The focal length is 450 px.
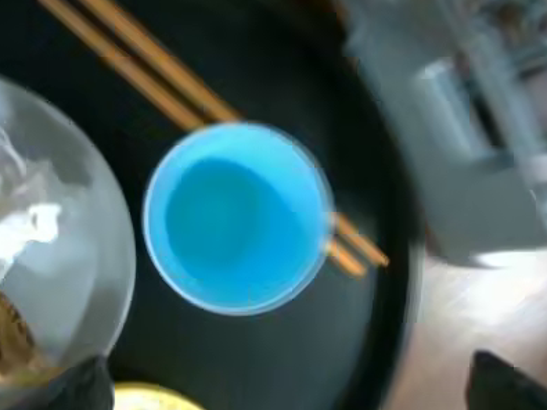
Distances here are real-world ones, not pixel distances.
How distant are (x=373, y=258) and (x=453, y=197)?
0.227 feet

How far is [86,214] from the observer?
26.7 cm

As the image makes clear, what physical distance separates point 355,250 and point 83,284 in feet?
0.56

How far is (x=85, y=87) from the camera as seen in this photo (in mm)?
274

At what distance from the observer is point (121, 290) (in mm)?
257

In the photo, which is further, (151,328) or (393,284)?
(393,284)

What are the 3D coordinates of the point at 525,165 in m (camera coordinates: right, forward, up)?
(0.127, 0.220, 0.020)

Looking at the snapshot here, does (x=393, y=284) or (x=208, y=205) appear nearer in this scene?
(x=208, y=205)

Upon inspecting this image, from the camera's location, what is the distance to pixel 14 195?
0.26 meters

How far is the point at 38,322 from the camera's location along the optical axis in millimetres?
256

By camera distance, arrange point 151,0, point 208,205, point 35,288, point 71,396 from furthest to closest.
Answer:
point 151,0 > point 35,288 > point 208,205 > point 71,396

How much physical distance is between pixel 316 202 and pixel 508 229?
117 millimetres

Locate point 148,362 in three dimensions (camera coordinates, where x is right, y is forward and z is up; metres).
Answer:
(-0.075, 0.271, -0.095)

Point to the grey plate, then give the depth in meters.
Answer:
(86, 150), 0.264 meters

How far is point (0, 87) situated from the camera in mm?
255

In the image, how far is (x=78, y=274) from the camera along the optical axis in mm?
263

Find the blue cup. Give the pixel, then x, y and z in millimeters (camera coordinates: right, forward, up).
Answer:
[238,215], at (-18, 235, -6)

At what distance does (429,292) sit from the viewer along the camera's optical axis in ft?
1.06

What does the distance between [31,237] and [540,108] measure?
32.2 cm
